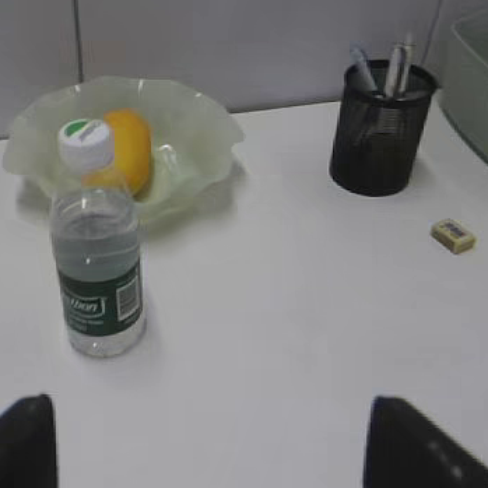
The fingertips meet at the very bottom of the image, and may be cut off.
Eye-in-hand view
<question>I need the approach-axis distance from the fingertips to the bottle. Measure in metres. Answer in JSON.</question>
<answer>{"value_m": 0.311}</answer>
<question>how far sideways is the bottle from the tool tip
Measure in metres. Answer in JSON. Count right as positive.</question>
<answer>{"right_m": -0.066}</answer>
